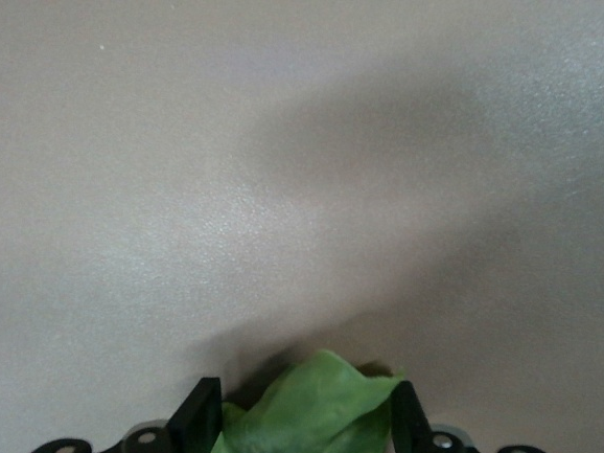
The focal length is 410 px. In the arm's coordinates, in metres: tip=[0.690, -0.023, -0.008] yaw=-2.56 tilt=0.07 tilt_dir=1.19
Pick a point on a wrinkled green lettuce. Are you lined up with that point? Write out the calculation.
Wrinkled green lettuce: at (310, 444)
Going straight down, the gripper lands at: (305, 408)
Offset right in the image ≈ 0.006 m
Offset up in the image ≈ 0.003 m
Image right, in the arm's axes = (cos(yaw), sin(yaw)) = (cos(-2.56), sin(-2.56)) = (-0.836, -0.549)
Image up, in the arm's axes = (-sin(yaw), cos(yaw)) = (0.549, -0.836)
Move = offset right * image right + offset up * image up = 0.006 * (-0.836, -0.549) + 0.003 * (0.549, -0.836) = (-0.003, -0.006) m
Goal = tip + move = (0.690, -0.023) + (-0.003, -0.006) = (0.687, -0.029) m
Length of the move = sqrt((-0.003)^2 + (-0.006)^2) = 0.007 m
Lined up (within 0.02 m)? 0.007 < 0.02, so yes
